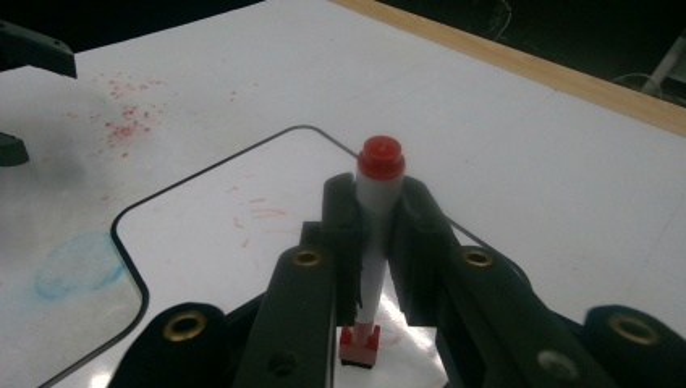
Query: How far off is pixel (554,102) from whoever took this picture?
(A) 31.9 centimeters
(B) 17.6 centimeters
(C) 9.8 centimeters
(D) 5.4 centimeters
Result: A
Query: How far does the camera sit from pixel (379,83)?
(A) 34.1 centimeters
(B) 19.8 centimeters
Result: A
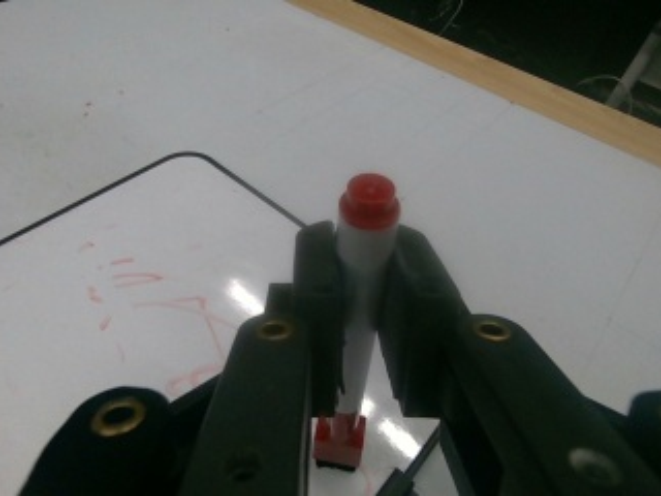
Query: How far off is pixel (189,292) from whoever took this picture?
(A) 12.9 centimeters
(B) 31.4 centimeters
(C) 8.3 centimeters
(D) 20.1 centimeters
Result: D
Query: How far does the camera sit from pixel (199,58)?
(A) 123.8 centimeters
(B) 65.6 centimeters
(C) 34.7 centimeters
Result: C
